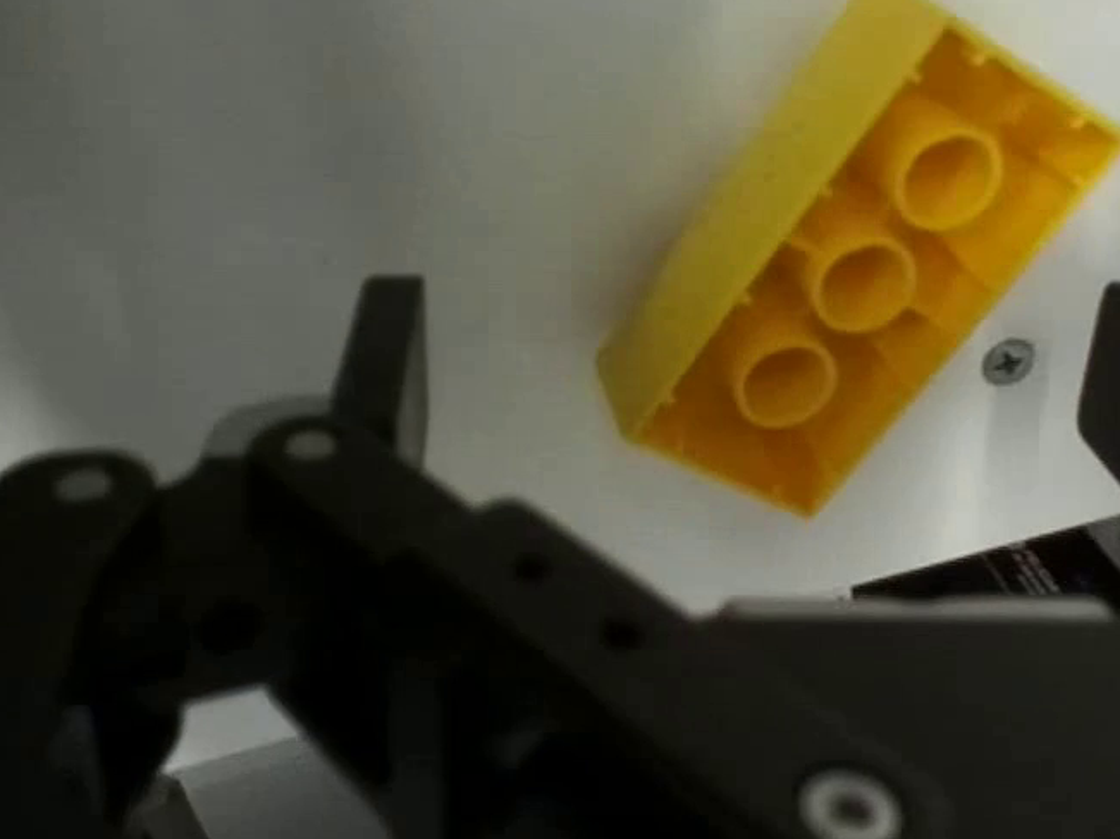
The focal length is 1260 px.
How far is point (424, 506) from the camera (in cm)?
10.3
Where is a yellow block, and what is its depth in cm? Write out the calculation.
Position in the image: (924, 159)
Endpoints: (702, 468), (1004, 50)
Size in pixels = sqrt((1004 - 702)^2 + (468 - 50)^2) = 516 px
Actual size ≈ 6.8 cm
Depth = focal length * actual size / size in pixels = 1260 * 6.8 / 516 = 16.6 cm
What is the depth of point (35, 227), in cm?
16.3
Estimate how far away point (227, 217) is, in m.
0.166
